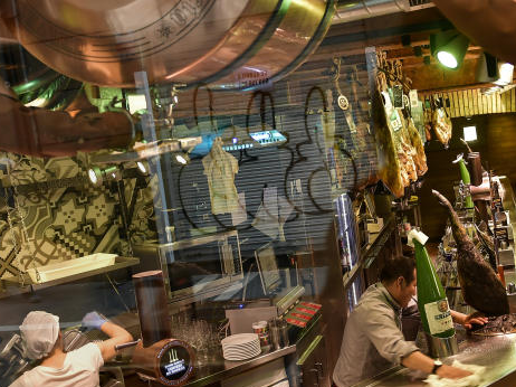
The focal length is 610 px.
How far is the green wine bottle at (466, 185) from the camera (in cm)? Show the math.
Edges: (462, 156), (469, 209)
True size ~ 39.4 cm
Apparent size = sqrt((469 - 462)**2 + (209 - 156)**2) = 53 px
Distance from the camera = focal length * true size / apparent size = 610 * 39.4 / 53 = 453.5 cm
